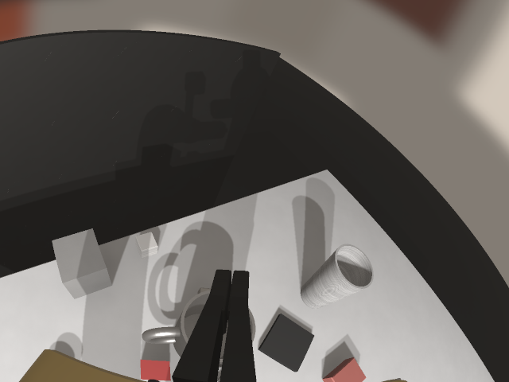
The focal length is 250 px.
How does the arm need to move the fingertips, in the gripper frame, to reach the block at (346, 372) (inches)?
right 5.6, then down 9.0, then forward 3.1
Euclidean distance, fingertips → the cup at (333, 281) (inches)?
8.1
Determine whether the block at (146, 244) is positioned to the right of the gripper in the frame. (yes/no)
No.
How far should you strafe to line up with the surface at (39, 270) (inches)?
left 10.6
